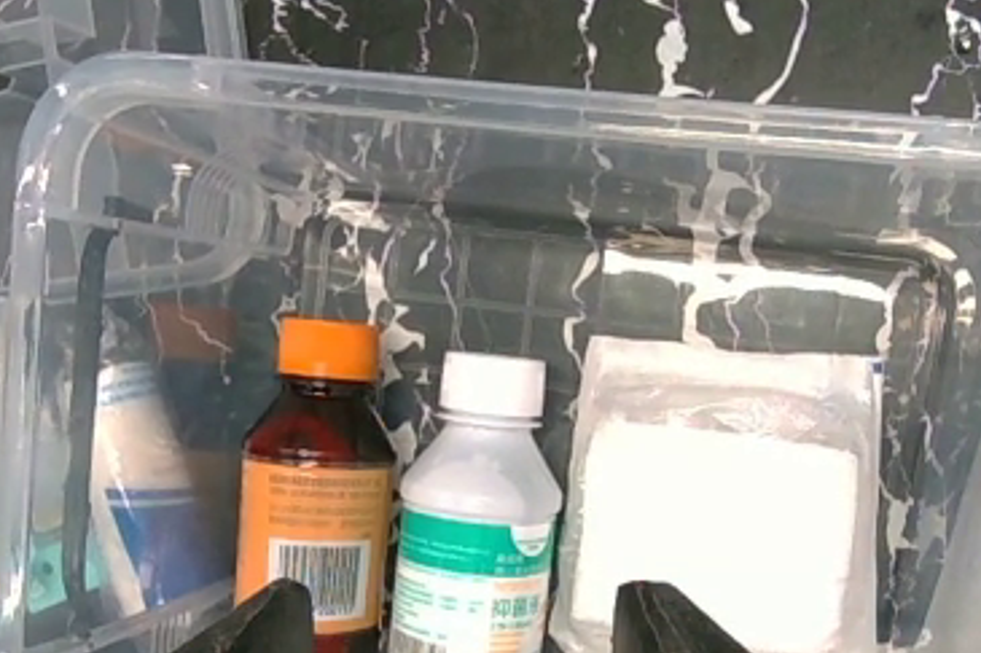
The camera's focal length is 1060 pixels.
If the arm carries something sideways from the orange cap @ (329, 350) to the white packet @ (721, 468), which direction does it move across the picture, right or left?

Right.

Rotating the picture 90 degrees counterclockwise, which would sit farther right, the white packet @ (721, 468) or the orange cap @ (329, 350)?

The white packet.

If you swept your eyes down from the top edge of the picture, which of the orange cap @ (329, 350) or the white packet @ (721, 468) would you come to first?

The orange cap.

If I'm looking into the lens and want the green label @ (477, 549) moved next to the orange cap @ (329, 350), do I move it to my right or left?

Right.

If the white packet @ (721, 468) were spun around to face directly toward the green label @ (477, 549), which side of the picture would it be facing, left or right?

Left.

